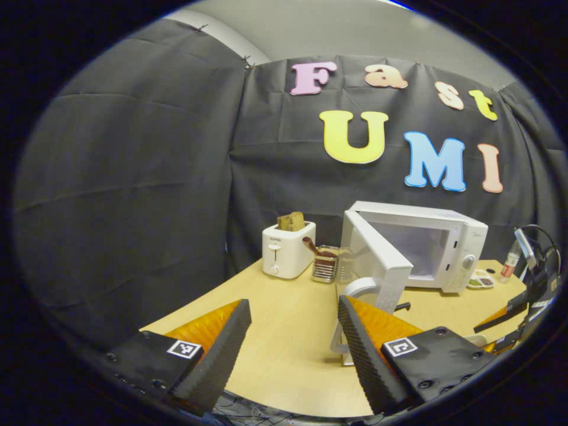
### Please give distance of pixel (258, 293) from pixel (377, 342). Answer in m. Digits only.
0.501

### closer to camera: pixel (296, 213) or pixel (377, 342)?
pixel (377, 342)

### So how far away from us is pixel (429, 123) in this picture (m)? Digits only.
0.675

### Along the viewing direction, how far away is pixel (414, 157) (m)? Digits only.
0.755

